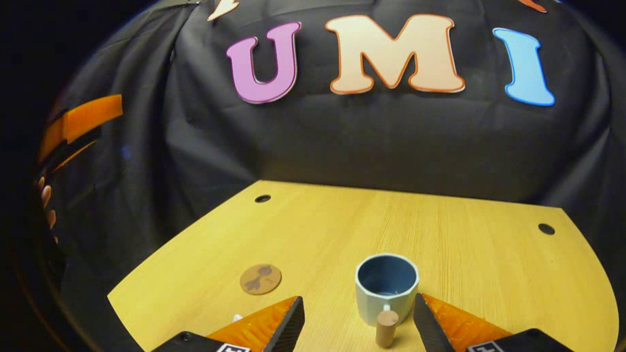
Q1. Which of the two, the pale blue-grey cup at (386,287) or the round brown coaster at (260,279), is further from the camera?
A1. I'd go with the round brown coaster.

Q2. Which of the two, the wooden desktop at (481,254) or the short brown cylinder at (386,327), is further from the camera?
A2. I'd go with the wooden desktop.

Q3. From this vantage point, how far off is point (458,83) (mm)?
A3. Its depth is about 438 millimetres.

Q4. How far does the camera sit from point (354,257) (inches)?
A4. I'd estimate 15.3 inches.

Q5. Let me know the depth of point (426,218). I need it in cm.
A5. It's 47.1 centimetres away.

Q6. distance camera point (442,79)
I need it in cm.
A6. Its depth is about 45.6 centimetres.

